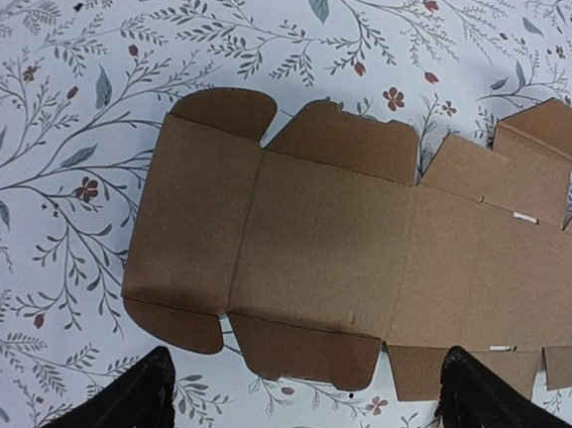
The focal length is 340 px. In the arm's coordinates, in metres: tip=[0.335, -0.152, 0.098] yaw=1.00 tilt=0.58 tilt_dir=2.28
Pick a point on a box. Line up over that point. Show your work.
Box: at (306, 237)
Spot straight below the gripper: (277, 307)
Offset right in the picture ≈ 0.018 m
Offset up in the picture ≈ 0.041 m
Picture right, in the arm's axes = (cos(yaw), sin(yaw)) = (cos(1.00), sin(1.00)) = (0.540, 0.841)
Picture up, in the arm's axes = (-sin(yaw), cos(yaw)) = (-0.841, 0.540)
Move = offset right × picture right + offset up × picture up = 0.018 × (0.540, 0.841) + 0.041 × (-0.841, 0.540) = (-0.025, 0.037) m
New position = tip + move = (0.335, -0.152) + (-0.025, 0.037) = (0.310, -0.115) m
Length of the move = √((-0.025)² + 0.037²) = 0.045 m
Already lined up (within 0.02 m)? 0.045 ≥ 0.02, so no
